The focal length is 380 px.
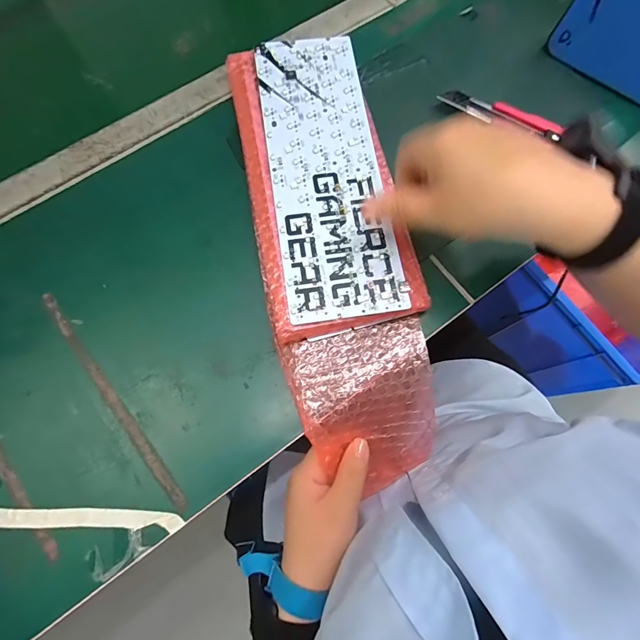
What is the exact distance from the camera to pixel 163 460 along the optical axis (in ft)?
0.93

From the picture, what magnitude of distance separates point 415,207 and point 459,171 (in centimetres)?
3.5

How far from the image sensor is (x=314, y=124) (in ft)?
1.12

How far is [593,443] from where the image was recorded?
7.95 inches

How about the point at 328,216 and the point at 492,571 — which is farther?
the point at 328,216

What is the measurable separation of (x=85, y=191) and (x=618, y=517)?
0.43 metres

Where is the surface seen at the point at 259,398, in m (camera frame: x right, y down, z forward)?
(-0.047, 0.061, 0.297)

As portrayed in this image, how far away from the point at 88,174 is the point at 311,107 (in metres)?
0.21

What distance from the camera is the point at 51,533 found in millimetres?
268

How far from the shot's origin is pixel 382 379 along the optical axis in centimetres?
29.7

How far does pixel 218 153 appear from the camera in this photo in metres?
0.35

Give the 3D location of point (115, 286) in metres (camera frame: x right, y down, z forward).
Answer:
(-0.171, -0.028, 0.318)

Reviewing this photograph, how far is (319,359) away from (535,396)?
1.189ft

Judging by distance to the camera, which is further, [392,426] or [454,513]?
[392,426]

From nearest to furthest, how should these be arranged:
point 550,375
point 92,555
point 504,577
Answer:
point 504,577
point 92,555
point 550,375

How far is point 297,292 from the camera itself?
0.30 meters

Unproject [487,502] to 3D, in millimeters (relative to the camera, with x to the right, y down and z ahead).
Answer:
(88, 96, 201)

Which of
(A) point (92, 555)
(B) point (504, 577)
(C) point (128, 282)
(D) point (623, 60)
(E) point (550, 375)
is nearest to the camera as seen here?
(B) point (504, 577)

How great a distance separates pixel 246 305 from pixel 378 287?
0.356ft

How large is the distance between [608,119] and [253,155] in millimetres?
351

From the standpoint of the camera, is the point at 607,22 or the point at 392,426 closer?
the point at 392,426

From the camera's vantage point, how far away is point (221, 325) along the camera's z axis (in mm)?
310

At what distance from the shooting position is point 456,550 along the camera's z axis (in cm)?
19.3
